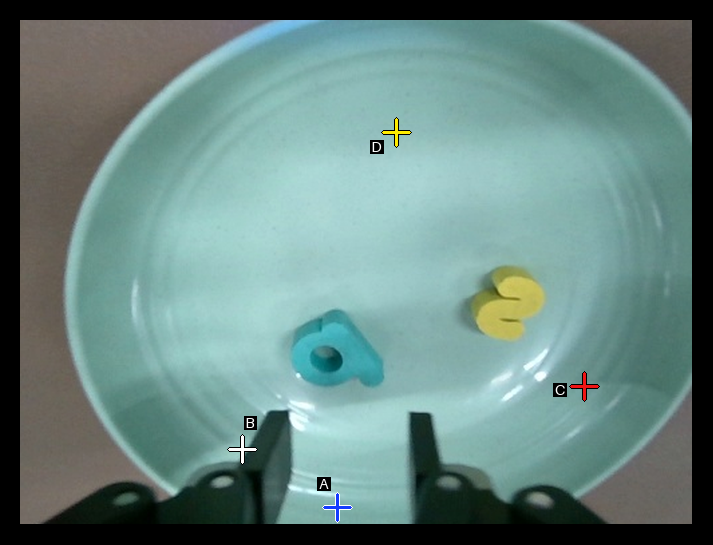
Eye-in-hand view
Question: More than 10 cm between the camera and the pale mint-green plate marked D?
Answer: Yes.

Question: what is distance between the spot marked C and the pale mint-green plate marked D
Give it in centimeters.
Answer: 12.1 cm.

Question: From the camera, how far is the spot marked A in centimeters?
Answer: 21.1 cm.

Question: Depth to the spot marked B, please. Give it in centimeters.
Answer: 19.9 cm.

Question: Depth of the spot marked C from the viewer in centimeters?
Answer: 19.3 cm.

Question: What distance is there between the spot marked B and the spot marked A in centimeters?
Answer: 4.6 cm.

